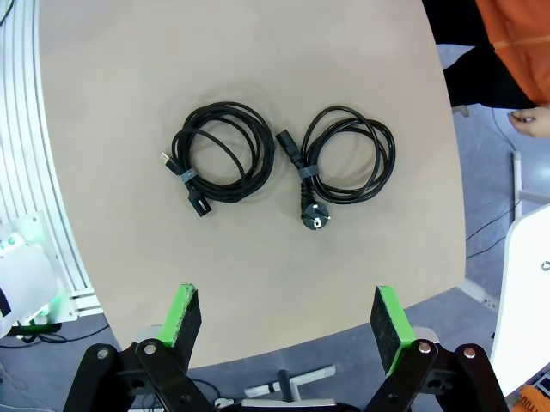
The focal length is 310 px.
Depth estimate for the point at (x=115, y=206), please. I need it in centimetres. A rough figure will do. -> 39 cm
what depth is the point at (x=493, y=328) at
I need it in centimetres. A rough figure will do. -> 164 cm
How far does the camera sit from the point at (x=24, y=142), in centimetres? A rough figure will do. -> 48 cm
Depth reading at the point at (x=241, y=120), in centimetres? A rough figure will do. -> 38 cm
